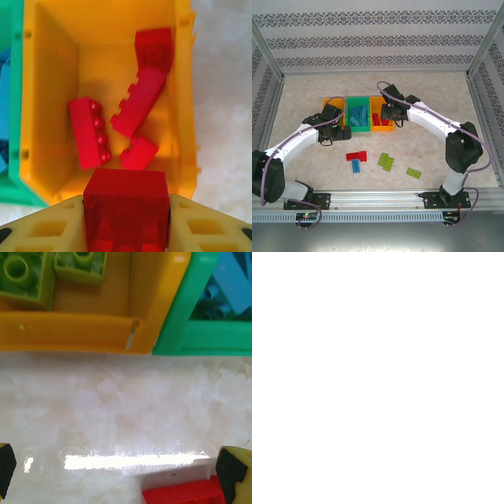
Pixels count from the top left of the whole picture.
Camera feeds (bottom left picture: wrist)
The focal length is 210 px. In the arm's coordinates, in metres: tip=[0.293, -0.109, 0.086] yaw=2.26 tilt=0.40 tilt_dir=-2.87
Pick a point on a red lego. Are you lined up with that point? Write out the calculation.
Red lego: pixel (184, 494)
Spot straight below the gripper: (98, 413)
Error right in the image ≈ 0.070 m
Error up in the image ≈ -0.066 m
Image right, in the arm's axes = (cos(yaw), sin(yaw)) = (cos(2.26), sin(2.26)) = (-0.636, 0.772)
Image up, in the arm's axes = (-sin(yaw), cos(yaw)) = (-0.772, -0.636)
Move = error right * image right + error up * image up = 0.070 * (-0.636, 0.772) + (-0.066) * (-0.772, -0.636) = (0.006, 0.096) m
Goal = tip + move = (0.293, -0.109) + (0.006, 0.096) = (0.299, -0.013) m
Distance to move = sqrt(0.006^2 + 0.096^2) = 0.096 m
Lined up (within 0.02 m)? 0.096 >= 0.02, so no
